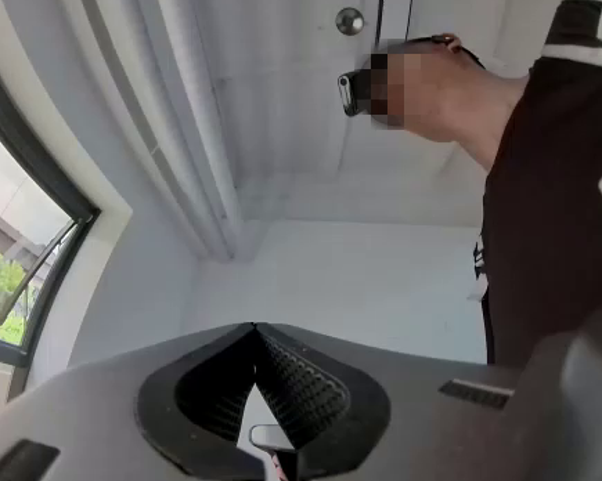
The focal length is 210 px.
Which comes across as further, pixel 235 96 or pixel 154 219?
pixel 235 96

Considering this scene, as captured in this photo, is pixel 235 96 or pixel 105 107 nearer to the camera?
pixel 105 107

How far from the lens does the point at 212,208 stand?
4.013 feet

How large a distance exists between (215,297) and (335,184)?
1.873 metres

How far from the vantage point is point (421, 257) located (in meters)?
1.999

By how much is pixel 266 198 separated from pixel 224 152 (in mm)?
1484

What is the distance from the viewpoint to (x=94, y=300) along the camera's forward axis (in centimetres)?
60.0

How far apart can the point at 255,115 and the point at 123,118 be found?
1.487 m

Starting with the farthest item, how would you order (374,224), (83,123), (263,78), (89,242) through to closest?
(374,224) > (263,78) > (89,242) > (83,123)

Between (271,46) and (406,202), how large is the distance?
213.2 cm

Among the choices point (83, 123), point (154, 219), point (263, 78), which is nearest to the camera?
point (83, 123)

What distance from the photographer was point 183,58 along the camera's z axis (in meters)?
0.478

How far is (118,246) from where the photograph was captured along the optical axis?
74.8 cm

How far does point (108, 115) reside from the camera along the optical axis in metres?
0.573

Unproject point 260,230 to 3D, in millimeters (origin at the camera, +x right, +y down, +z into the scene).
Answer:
(-402, -104, 2080)

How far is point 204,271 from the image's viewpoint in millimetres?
1763

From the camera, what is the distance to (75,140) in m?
0.445

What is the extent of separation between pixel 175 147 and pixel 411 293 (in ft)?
6.695

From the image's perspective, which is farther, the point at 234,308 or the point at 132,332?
the point at 234,308

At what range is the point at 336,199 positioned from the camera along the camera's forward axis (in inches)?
94.23

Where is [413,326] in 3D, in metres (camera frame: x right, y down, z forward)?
(0.931, 0.703, 1.632)

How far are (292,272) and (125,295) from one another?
1.301 meters

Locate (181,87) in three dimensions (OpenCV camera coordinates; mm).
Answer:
(-445, -611, 613)
